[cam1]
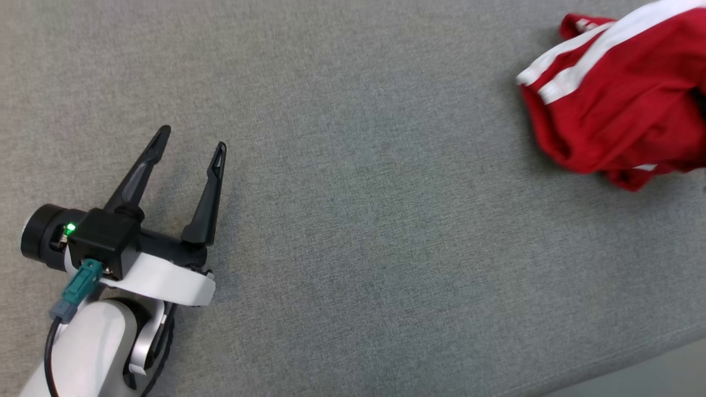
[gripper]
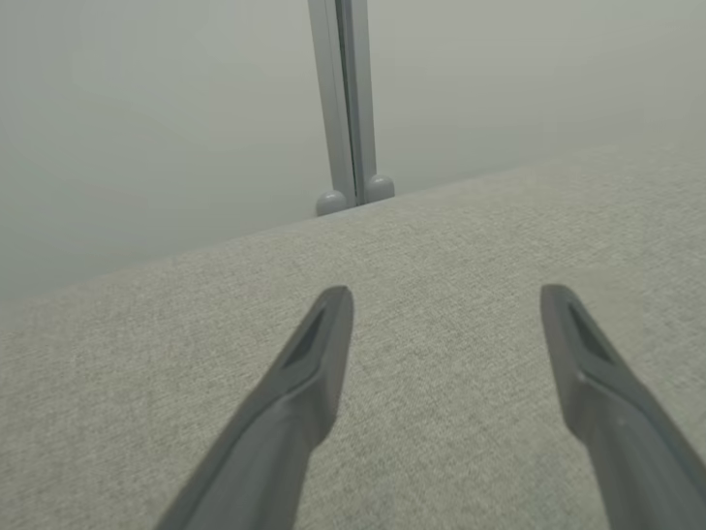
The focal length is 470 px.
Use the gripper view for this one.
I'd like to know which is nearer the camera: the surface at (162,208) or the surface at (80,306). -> The surface at (80,306), by the look of it.
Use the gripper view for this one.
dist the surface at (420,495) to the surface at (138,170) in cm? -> Estimated: 46.9 centimetres.
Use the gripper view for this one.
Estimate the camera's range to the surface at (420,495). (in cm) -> Around 13.7 centimetres.
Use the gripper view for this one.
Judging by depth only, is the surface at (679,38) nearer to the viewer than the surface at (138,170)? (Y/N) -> N
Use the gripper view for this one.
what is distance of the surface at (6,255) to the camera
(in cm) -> The camera is 50.6 centimetres from the surface at (6,255).
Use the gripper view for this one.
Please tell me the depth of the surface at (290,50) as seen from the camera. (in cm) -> The surface at (290,50) sits about 51.4 centimetres away.
